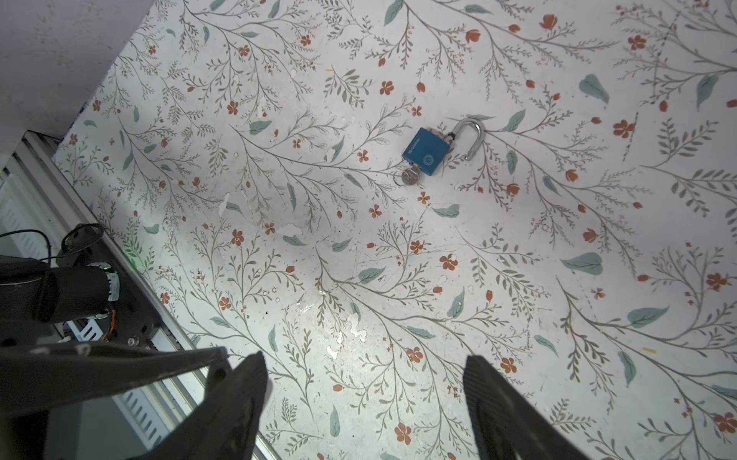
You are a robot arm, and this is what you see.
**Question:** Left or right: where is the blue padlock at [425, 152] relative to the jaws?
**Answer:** It's right for the blue padlock at [425, 152].

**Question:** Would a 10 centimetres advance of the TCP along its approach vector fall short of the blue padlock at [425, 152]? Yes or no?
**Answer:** Yes.

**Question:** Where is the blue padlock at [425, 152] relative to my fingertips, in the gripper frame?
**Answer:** Move 6.6 centimetres right, 2.9 centimetres up and 21.0 centimetres forward.

